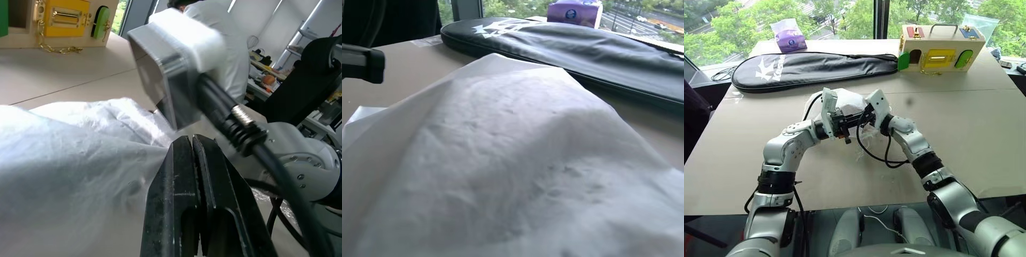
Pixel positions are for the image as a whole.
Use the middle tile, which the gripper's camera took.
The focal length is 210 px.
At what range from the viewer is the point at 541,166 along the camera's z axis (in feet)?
0.52

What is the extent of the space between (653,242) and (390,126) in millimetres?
200

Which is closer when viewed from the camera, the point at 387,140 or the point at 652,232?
the point at 652,232

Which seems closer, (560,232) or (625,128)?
(560,232)

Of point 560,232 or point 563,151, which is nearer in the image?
point 560,232

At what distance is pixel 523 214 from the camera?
139 millimetres

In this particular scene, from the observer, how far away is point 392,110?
18.7 centimetres

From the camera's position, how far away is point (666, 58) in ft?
0.88

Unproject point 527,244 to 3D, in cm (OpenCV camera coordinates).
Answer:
(1.0, 6.9, 12.5)

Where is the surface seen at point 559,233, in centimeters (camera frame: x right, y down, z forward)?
(3.0, 6.5, 12.9)

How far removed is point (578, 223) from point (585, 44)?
27.7cm

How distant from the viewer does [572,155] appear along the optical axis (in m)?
0.17

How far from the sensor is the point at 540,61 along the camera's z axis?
28.9 centimetres

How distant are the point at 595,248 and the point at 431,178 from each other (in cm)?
10.9

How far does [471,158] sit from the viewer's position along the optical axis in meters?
0.15

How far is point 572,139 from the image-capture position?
0.17 meters
